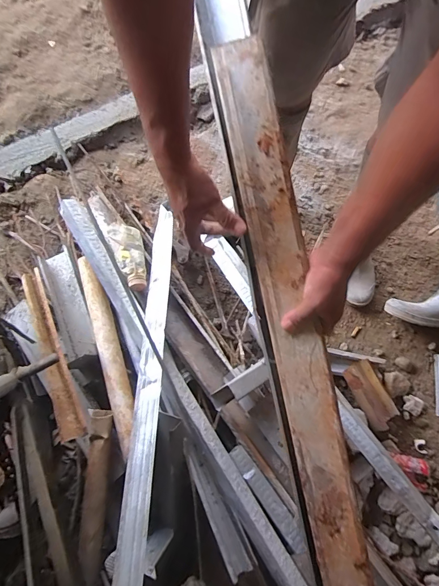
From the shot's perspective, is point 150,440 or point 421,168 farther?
point 150,440

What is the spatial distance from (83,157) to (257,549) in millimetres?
1086

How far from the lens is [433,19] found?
0.434 metres

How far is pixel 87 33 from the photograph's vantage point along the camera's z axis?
4.068 ft

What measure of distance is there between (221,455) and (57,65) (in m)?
1.379

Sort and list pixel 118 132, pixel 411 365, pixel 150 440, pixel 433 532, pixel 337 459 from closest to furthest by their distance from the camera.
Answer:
pixel 337 459
pixel 150 440
pixel 433 532
pixel 411 365
pixel 118 132

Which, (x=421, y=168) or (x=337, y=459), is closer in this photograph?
(x=421, y=168)

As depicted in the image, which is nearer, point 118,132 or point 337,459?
point 337,459

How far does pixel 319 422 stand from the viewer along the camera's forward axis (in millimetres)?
498

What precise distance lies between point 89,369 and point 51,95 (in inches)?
38.46

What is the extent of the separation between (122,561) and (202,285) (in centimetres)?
63.0

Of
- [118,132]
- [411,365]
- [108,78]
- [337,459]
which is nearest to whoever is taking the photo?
[337,459]

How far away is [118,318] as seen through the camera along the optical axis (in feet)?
2.489

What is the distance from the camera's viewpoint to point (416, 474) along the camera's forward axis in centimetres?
81.6

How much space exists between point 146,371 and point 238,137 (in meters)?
0.430

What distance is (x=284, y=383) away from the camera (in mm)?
505

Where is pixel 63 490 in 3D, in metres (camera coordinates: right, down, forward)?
(-0.362, 0.459, 0.798)

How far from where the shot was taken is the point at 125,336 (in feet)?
2.486

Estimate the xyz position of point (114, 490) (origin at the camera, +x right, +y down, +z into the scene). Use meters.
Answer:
(-0.229, 0.432, 0.750)

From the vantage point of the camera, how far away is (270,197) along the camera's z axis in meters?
0.479

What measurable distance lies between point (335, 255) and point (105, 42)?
125.4 cm

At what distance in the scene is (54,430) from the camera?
32.91 inches

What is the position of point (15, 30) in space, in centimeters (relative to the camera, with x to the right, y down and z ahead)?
(-74.1, -95.1, 124.2)
